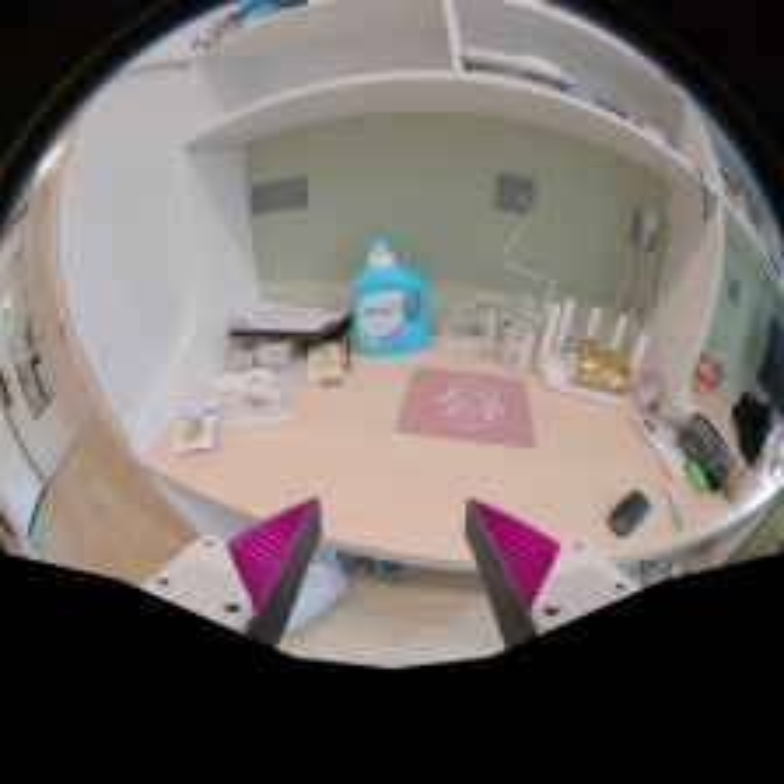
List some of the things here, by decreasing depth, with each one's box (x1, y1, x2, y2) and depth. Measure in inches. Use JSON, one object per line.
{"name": "white power strip", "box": [434, 336, 486, 357], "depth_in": 29.9}
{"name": "beige small box", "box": [308, 336, 350, 388], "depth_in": 27.3}
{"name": "white wifi router", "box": [539, 298, 648, 410], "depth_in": 25.9}
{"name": "blue detergent bottle", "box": [354, 238, 430, 357], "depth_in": 25.5}
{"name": "clear plastic bottle", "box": [504, 294, 536, 374], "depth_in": 24.7}
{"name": "pink mouse pad", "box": [399, 368, 536, 448], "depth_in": 24.0}
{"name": "gold package", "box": [570, 340, 630, 396], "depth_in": 22.5}
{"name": "clear plastic bag", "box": [200, 360, 304, 434], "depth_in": 22.4}
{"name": "white snack packet", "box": [175, 396, 224, 455], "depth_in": 21.2}
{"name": "black computer mouse", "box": [609, 490, 651, 536], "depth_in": 14.1}

